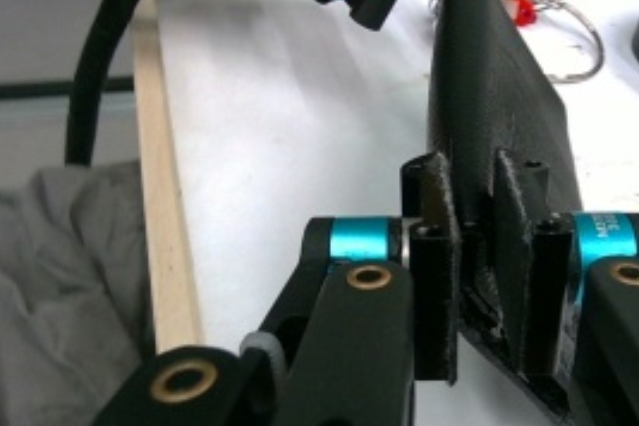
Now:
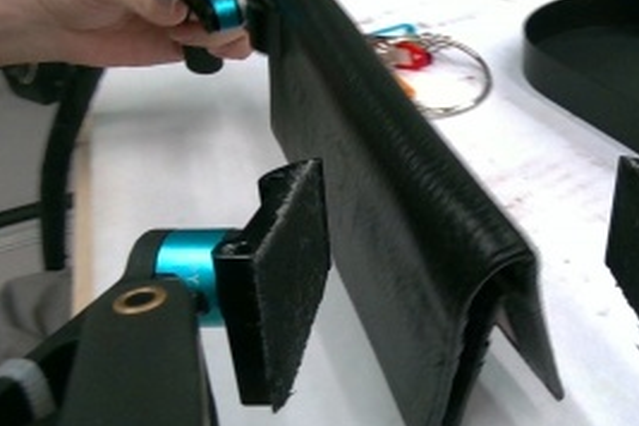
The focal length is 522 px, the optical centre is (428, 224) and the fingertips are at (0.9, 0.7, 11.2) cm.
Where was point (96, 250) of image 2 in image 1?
[180, 158]
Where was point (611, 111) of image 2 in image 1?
out of view
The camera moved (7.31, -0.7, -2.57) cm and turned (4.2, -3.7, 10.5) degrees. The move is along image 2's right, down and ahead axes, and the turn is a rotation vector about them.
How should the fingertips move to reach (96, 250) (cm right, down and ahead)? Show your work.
In image 1: (180, 158)
Lens distortion: small
Without the rotation = (180, 158) rotated by (-4.2, 3.7, -10.5) degrees = (217, 239)
Shift in x = 217 − 96 = 121 px
Pixels from centre = 217 − 428 = -211 px
Depth = (focal length × move right − pixels from centre × move ahead) ÷ shift = (522 × 7.31 − (-211) × (-2.57)) ÷ 121 = (3815.82 − 542.27) ÷ 121 = 3273.55 ÷ 121 = 27.1 cm
Right of the camera ≈ -17.4 cm
Down from the camera ≈ 1.4 cm
From the fingertips = (right, down, depth) − fingertips = (-17.4, 1.4, 27.1) − (0.9, 0.7, 11.2) = (-18.3, 0.7, 15.9) cm
Between the fingers? no
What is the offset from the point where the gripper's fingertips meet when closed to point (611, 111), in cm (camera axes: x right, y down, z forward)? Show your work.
In image 1: out of view, so can't triangulate
Depth by eye ≈ 30.0 cm
Right of the camera = (x − centre x) × depth ÷ focal length = (611 − 428) × 30.0 ÷ 522 = 10.5 cm
Down from the camera = (y − centre y) × depth ÷ focal length = (111 − 224) × 30.0 ÷ 522 = -6.5 cm
From the fingertips = (right, down, depth) − fingertips = (10.5, -6.5, 30.0) − (0.9, 0.7, 11.2) = (9.6, -7.2, 18.8) cm
Between the fingers? no
